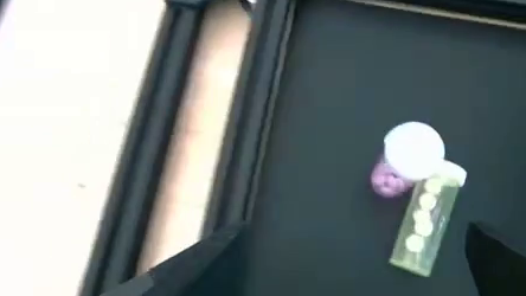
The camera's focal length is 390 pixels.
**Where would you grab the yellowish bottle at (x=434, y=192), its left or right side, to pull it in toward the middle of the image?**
Left

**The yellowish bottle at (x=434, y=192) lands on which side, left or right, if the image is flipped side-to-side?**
Left

